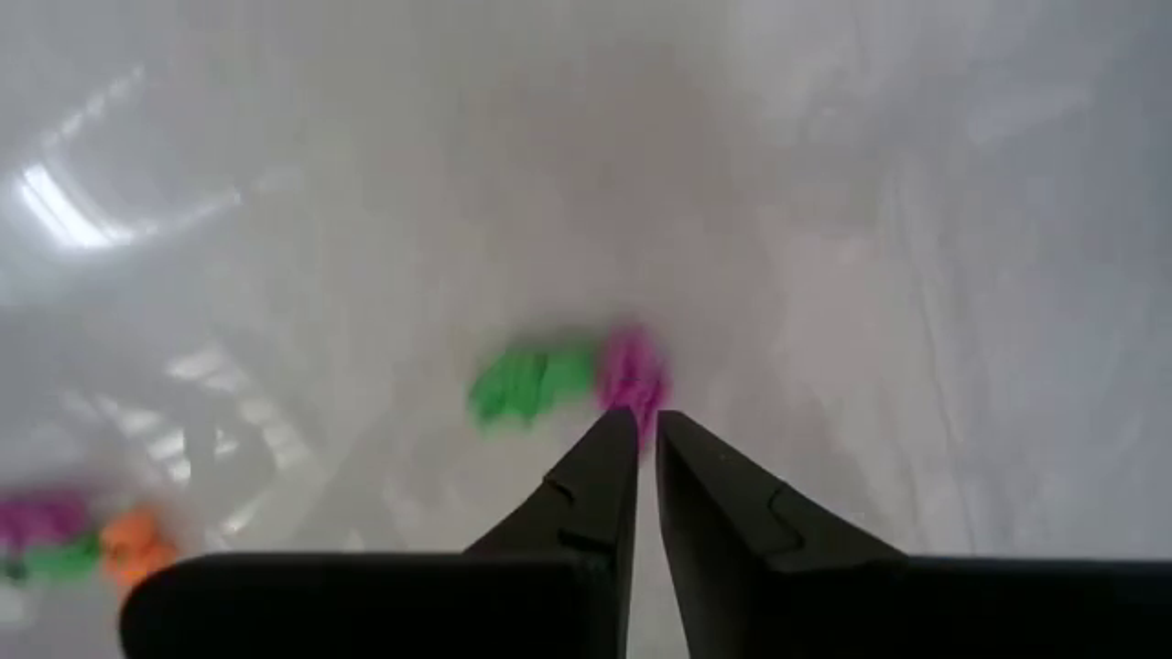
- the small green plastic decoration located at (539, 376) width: 0.018 m
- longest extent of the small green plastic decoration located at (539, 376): 0.033 m
